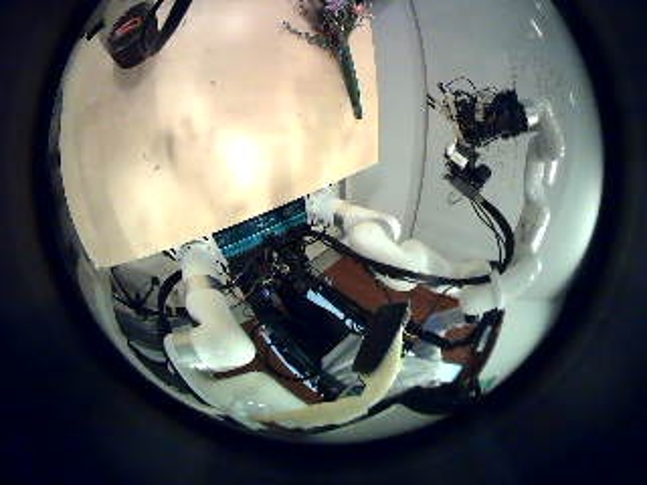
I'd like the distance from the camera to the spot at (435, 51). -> 72.4 cm
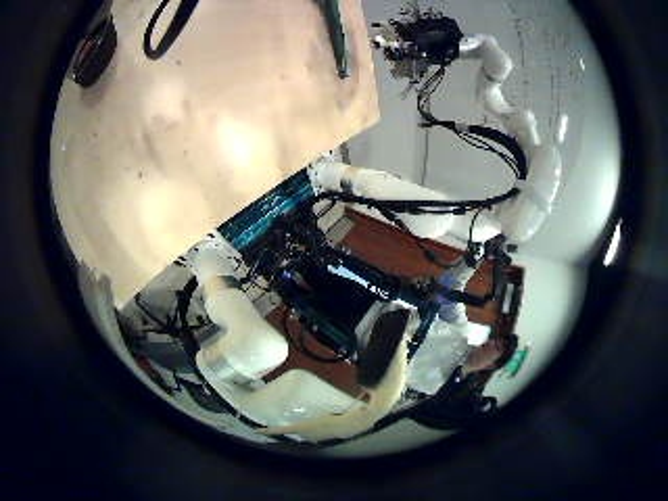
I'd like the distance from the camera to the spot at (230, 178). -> 30.3 cm
